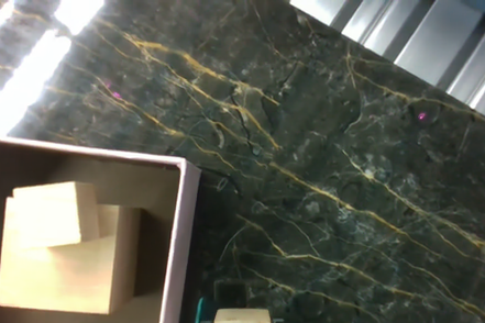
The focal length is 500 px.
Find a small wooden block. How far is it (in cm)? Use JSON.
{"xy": [57, 212], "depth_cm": 23.9}
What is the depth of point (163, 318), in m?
0.253
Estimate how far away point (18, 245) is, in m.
0.265
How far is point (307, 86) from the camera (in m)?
0.328
